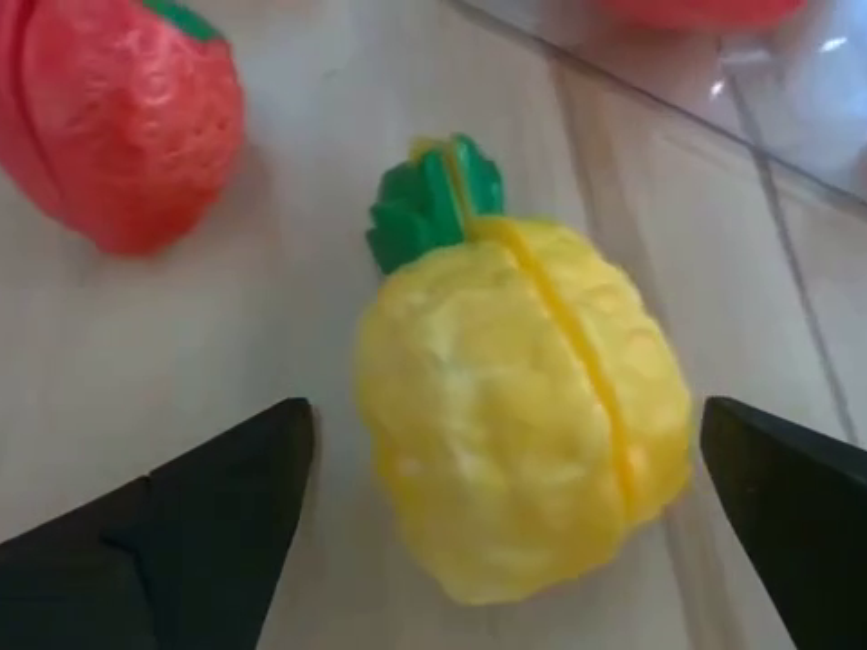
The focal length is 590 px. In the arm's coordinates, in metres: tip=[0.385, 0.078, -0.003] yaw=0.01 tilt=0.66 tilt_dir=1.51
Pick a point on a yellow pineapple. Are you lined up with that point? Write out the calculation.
Yellow pineapple: at (515, 434)
Spot straight below the gripper: (527, 423)
Offset right in the picture ≈ -0.007 m
Offset up in the picture ≈ -0.007 m
Picture right, in the arm's axes = (cos(yaw), sin(yaw)) = (cos(0.01), sin(0.01)) = (1.000, 0.010)
Picture up, in the arm's axes = (-sin(yaw), cos(yaw)) = (-0.010, 1.000)
Move = offset right * picture right + offset up * picture up = -0.007 * (1.000, 0.010) + (-0.007) * (-0.010, 1.000) = (-0.007, -0.007) m
Target = tip + move = (0.385, 0.078) + (-0.007, -0.007) = (0.378, 0.071) m
Length of the move = sqrt((-0.007)^2 + (-0.007)^2) = 0.010 m
Lined up (within 0.02 m)? 0.010 < 0.02, so yes
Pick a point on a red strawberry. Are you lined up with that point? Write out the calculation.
Red strawberry: at (93, 118)
Spot straight below the gripper: (527, 423)
Offset right in the picture ≈ -0.069 m
Offset up in the picture ≈ 0.040 m
Picture right, in the arm's axes = (cos(yaw), sin(yaw)) = (cos(0.01), sin(0.01)) = (1.000, 0.010)
Picture up, in the arm's axes = (-sin(yaw), cos(yaw)) = (-0.010, 1.000)
Move = offset right * picture right + offset up * picture up = -0.069 * (1.000, 0.010) + 0.040 * (-0.010, 1.000) = (-0.069, 0.039) m
Target = tip + move = (0.385, 0.078) + (-0.069, 0.039) = (0.316, 0.117) m
Length of the move = sqrt((-0.069)^2 + 0.039^2) = 0.079 m
Lined up (within 0.02 m)? 0.079 >= 0.02, so no
